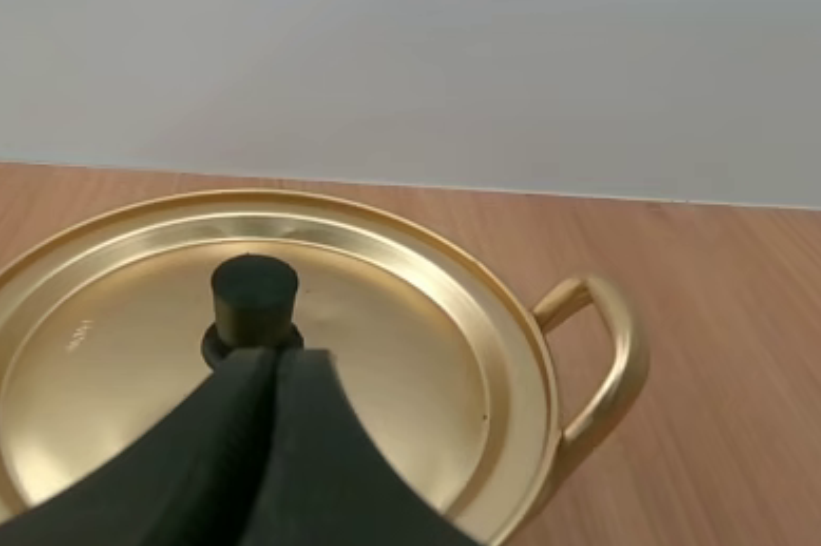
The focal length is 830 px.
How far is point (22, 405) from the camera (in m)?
0.207
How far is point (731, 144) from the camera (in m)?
0.448
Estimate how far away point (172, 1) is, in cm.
39.5
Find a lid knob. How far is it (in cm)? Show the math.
Pixel: (254, 291)
Endpoints: (213, 312), (293, 306)
Size in the image = √((293 - 213)² + (312 - 306)²) = 80 px
True size ≈ 2.0 cm
Depth = focal length × true size / size in the image = 830 × 2.0 / 80 = 20.8 cm
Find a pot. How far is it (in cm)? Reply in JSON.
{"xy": [627, 372], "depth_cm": 20.8}
